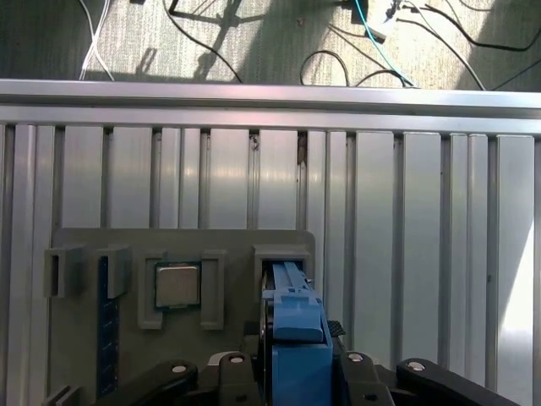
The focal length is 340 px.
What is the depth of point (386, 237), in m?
0.277
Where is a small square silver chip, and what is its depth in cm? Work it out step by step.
Position in the image: (177, 286)
Edge pixels: (155, 285), (199, 285)
Span in the image = 199 - 155 = 44 px
True span ~ 3.2 cm
Distance = focal length * true span / span in the image = 340 * 3.2 / 44 = 24.7 cm
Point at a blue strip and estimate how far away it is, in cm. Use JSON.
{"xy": [106, 338], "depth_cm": 24.6}
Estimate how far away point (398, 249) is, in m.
0.279
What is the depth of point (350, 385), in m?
0.097
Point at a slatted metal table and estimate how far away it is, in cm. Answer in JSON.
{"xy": [423, 254], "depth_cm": 27.8}
